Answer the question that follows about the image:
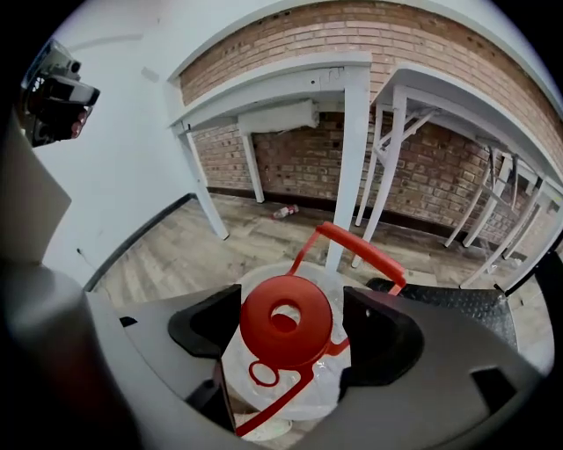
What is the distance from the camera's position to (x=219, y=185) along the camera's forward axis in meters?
1.426

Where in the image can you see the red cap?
(287, 320)

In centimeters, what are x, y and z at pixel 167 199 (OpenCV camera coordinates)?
(-138.4, -29.5, 123.7)

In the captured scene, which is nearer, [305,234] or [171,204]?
[305,234]

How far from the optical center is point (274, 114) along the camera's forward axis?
57.4cm

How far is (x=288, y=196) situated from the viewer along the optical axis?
3.652 feet

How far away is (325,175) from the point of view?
0.877m

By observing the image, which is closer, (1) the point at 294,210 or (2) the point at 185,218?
(1) the point at 294,210

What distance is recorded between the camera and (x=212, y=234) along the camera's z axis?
94.8 cm

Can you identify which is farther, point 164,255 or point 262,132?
point 164,255

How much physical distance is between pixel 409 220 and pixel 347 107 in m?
0.961

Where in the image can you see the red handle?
(365,250)

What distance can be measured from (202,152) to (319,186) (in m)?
1.305

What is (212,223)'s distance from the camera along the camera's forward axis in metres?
0.795

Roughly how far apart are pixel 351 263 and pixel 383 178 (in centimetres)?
46.6

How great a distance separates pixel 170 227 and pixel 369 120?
1.807m

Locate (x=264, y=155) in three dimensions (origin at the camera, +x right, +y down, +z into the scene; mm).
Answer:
(-171, -546, 972)

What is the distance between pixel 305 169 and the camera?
91.2 cm

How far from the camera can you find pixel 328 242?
0.784 meters
